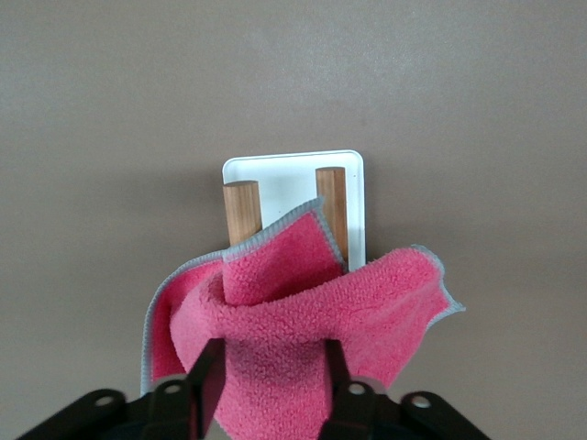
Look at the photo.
Operator: camera to the surface at (488,258) distance pls
Robot: In this image, the depth of the surface at (488,258) is roughly 287 millimetres.
Operator: Who is nearer to the camera, the tray at (275,175) or the surface at (233,270)?
Robot: Depth-wise, of the tray at (275,175) and the surface at (233,270), the nearer is the surface at (233,270).
Operator: Estimate the distance that separates the cloth at (293,322) and the tray at (275,175).
Robot: Going straight from the cloth at (293,322) to the tray at (275,175) covers 145 millimetres.
Operator: Tell me the distance between the surface at (317,303) and the surface at (488,258).
Robot: Measured point to point, the surface at (317,303) and the surface at (488,258) are 204 millimetres apart.
Operator: Which of these two is further from the camera: the surface at (317,303), the surface at (188,249)?
Robot: Of the surface at (317,303) and the surface at (188,249), the more distant from the viewpoint is the surface at (188,249).
Operator: Out of the cloth at (293,322) and the surface at (529,335), which is closer in?
Robot: In this photo, of the cloth at (293,322) and the surface at (529,335), the one closer to the camera is the cloth at (293,322).
